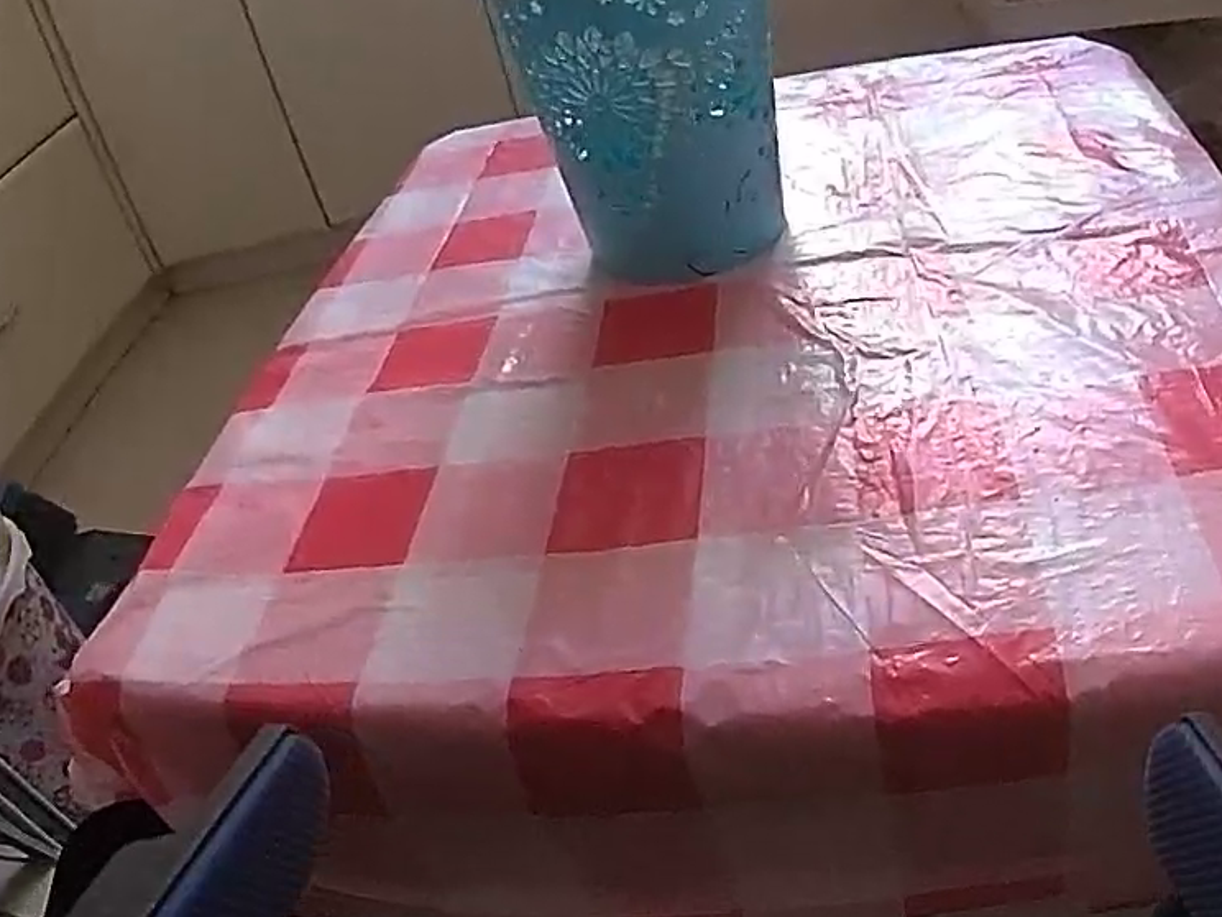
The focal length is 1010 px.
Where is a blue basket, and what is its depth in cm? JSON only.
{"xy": [644, 68], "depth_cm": 40.6}
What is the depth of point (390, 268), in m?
0.556
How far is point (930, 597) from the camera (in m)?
0.304
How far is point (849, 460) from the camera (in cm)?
36.3
